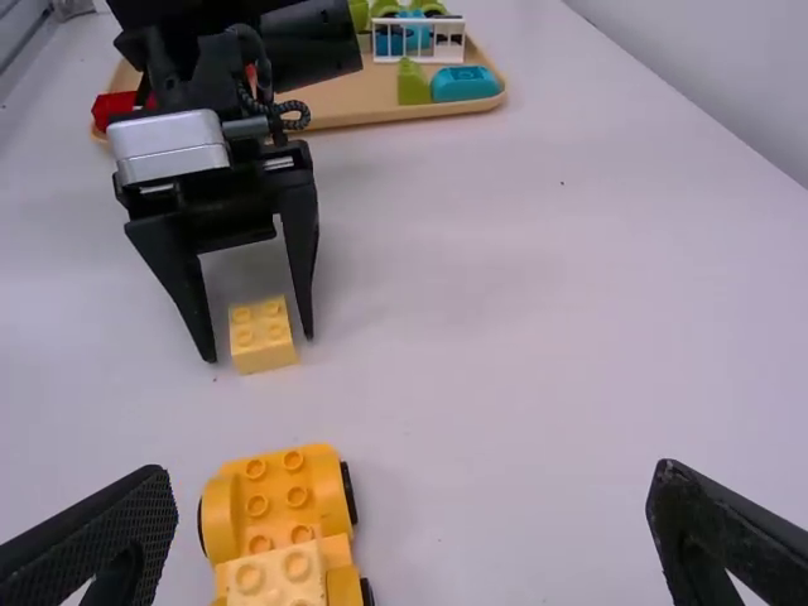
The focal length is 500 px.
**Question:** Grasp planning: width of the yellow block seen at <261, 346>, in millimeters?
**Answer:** The yellow block seen at <261, 346>: about 31 millimeters.

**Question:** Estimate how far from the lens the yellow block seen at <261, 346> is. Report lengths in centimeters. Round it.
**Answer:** Estimated at 26 centimeters.

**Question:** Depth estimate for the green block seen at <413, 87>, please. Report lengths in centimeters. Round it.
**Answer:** Maybe 46 centimeters.

